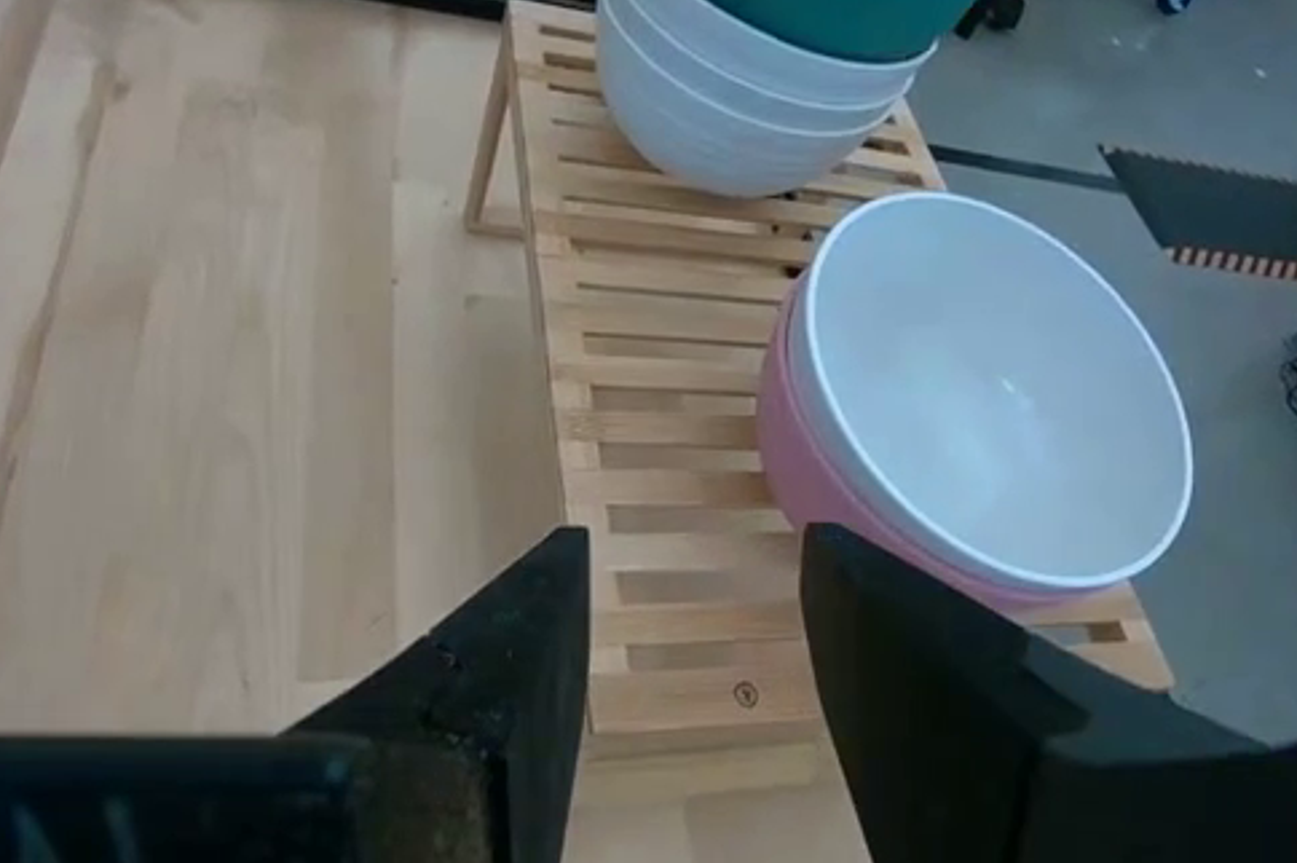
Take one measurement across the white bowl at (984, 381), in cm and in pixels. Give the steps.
Actual size ≈ 14.6 cm
Edge pixels: (828, 235), (1154, 561)
Size in pixels = √((1154 - 828)² + (561 - 235)²) = 461 px
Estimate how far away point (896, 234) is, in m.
0.32
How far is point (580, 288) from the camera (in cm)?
38.2
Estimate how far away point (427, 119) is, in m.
0.66
